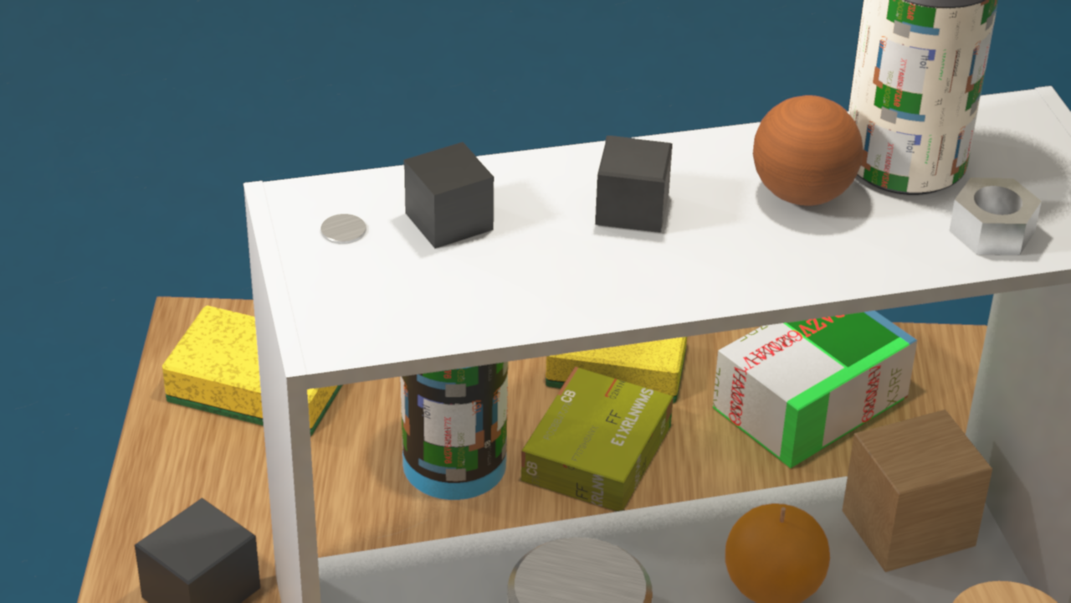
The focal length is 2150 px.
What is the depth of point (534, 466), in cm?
137.1
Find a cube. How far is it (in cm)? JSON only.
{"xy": [633, 183], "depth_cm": 108.5}
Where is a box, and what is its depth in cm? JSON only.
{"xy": [596, 439], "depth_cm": 137.6}
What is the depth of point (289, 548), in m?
1.151
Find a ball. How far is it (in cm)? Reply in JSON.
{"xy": [807, 150], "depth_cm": 108.5}
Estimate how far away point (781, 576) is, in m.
1.256
